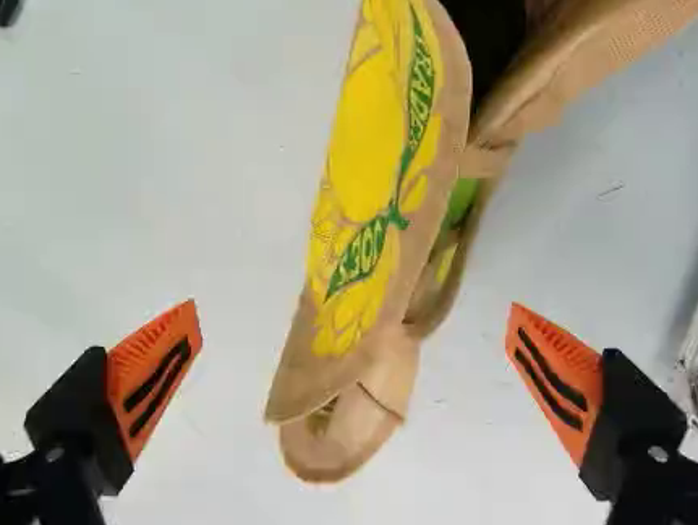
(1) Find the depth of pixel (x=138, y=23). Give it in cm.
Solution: 48.7 centimeters.
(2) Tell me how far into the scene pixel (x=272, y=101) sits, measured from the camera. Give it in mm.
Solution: 508 millimeters.
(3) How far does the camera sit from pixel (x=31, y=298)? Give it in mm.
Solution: 702 millimeters.
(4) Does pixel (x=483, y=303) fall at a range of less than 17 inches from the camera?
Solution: Nope.
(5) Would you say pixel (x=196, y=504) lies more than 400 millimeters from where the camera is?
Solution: Yep.
